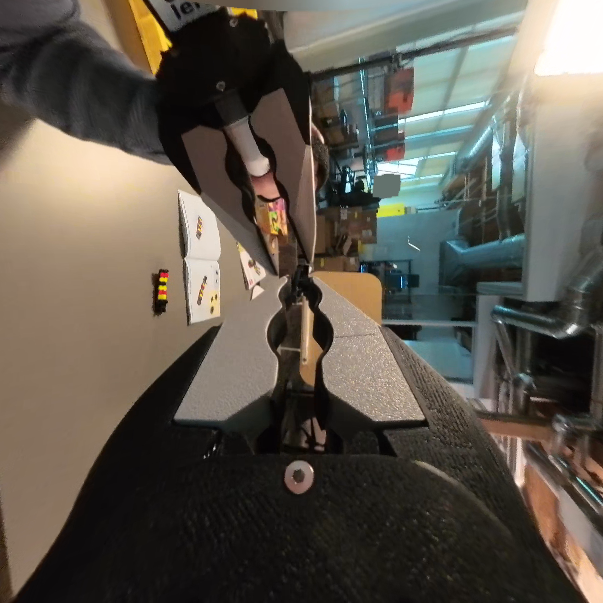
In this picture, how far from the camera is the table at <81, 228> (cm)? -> 34 cm
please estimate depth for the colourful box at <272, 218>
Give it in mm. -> 776 mm
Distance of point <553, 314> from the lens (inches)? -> 98 in
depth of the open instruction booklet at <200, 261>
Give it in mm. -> 547 mm
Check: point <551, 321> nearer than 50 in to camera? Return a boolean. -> false
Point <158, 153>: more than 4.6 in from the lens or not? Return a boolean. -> true
